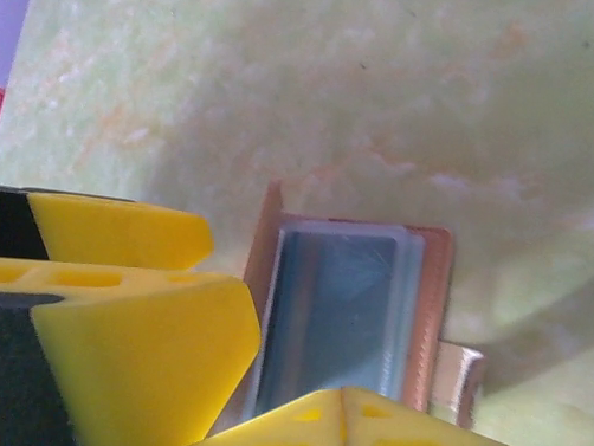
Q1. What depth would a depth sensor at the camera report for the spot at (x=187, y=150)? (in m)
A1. roughly 0.287 m

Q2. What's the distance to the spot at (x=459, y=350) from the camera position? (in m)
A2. roughly 0.157 m

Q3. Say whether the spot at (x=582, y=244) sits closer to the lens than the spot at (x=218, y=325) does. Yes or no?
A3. no

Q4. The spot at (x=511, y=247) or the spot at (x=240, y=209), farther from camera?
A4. the spot at (x=240, y=209)

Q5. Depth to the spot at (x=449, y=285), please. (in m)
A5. roughly 0.165 m

